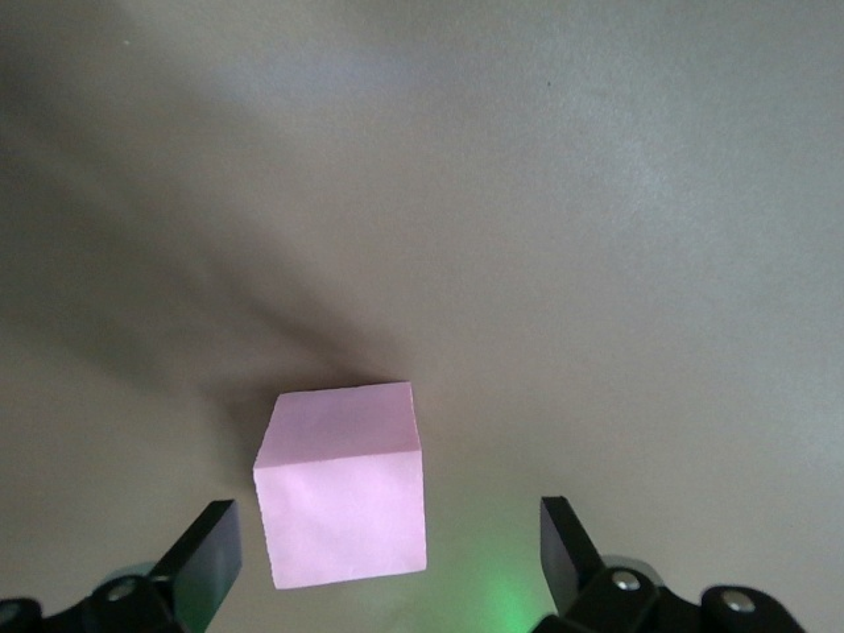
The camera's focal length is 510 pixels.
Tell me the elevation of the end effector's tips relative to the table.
The tips are 8.4 centimeters up.
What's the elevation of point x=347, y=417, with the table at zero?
Its height is 2.7 centimeters.
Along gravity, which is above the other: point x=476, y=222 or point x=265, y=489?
Point x=265, y=489 is higher.
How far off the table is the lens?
The camera is at 21.4 centimeters.
